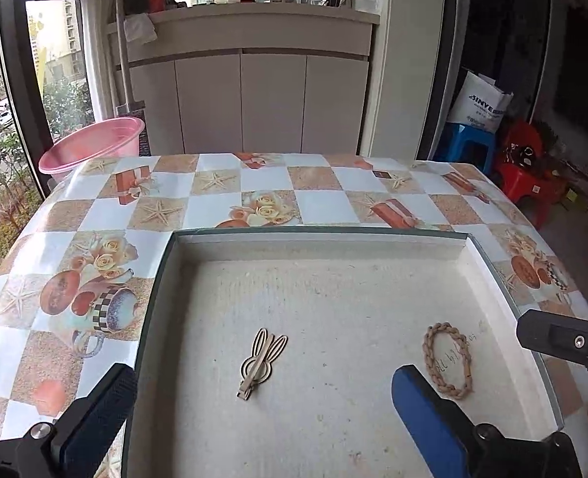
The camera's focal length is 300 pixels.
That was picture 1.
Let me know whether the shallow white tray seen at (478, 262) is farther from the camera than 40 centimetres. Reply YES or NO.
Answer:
NO
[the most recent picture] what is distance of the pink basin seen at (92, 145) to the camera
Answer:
Approx. 93.6 centimetres
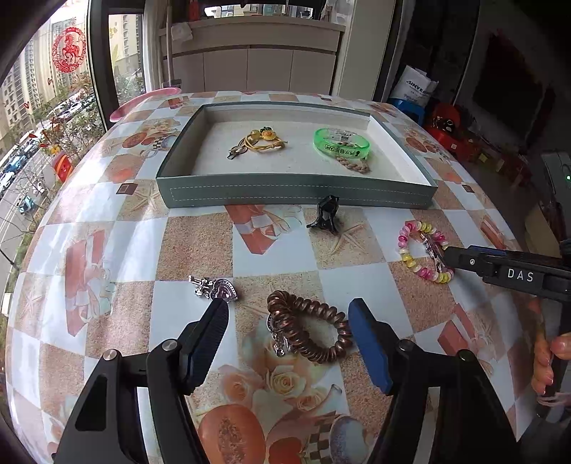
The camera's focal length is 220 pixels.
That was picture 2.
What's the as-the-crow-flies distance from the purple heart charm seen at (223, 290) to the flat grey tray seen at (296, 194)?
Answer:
Approx. 10.5 centimetres
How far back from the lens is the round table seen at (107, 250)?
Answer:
Approx. 15.1 centimetres
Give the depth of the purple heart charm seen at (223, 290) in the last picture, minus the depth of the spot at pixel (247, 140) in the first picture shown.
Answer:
-129.5 centimetres
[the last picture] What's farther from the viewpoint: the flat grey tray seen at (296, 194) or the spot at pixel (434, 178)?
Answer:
The spot at pixel (434, 178)
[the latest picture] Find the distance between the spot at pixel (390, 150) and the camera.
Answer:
Approx. 28.4 centimetres
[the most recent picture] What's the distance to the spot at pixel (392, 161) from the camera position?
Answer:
Approx. 28.1 centimetres
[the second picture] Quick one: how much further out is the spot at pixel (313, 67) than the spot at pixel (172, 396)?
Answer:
Approx. 106.8 centimetres
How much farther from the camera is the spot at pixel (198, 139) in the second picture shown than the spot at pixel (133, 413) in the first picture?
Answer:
13.7 centimetres
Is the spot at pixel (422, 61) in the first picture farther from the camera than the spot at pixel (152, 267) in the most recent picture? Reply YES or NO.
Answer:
YES
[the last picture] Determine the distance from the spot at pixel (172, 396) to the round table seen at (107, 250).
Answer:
Approx. 17.2 centimetres
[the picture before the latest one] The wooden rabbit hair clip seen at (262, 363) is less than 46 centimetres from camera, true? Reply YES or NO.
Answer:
YES
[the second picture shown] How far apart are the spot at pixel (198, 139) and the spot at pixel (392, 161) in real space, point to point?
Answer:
Approx. 28.1 centimetres
